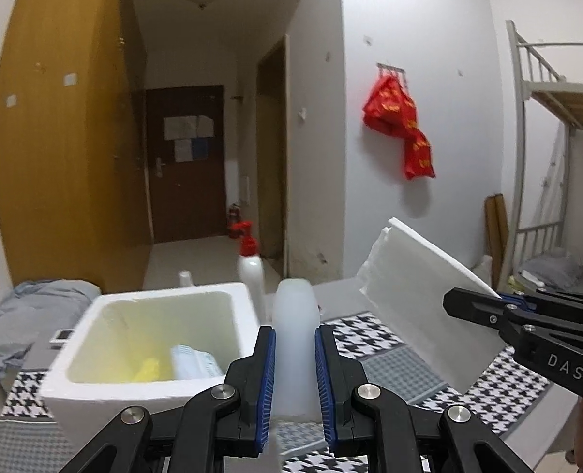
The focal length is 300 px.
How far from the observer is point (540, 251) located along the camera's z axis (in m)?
1.481

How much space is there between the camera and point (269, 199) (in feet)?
9.813

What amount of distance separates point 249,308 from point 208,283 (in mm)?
2380

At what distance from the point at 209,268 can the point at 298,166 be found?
1.423 metres

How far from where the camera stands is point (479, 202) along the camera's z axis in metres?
1.990

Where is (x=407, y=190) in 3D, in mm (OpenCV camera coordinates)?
(687, -284, 1671)

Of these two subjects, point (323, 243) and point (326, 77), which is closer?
point (326, 77)

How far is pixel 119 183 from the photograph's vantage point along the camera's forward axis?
1.896m

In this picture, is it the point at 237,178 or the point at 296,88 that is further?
the point at 237,178

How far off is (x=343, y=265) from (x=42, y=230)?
1629 mm

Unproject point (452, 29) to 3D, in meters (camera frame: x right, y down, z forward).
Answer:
(1.154, -1.541, 1.539)

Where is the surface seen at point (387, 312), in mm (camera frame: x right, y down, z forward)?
(76, 60, 222)

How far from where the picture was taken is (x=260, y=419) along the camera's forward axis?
2.77 inches

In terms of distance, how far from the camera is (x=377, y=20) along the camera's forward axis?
1.339 meters

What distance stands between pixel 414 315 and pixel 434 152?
1797 mm

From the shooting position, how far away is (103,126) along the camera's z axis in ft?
4.621

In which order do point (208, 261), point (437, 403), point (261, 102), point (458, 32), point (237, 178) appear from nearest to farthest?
point (437, 403), point (458, 32), point (261, 102), point (208, 261), point (237, 178)

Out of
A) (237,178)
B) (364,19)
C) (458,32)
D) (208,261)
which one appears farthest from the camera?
(237,178)

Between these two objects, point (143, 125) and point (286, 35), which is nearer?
point (286, 35)

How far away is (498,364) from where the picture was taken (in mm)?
370

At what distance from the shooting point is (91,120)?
1.154 m

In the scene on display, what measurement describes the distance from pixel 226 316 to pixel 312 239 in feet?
5.506

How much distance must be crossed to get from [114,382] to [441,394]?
0.413m
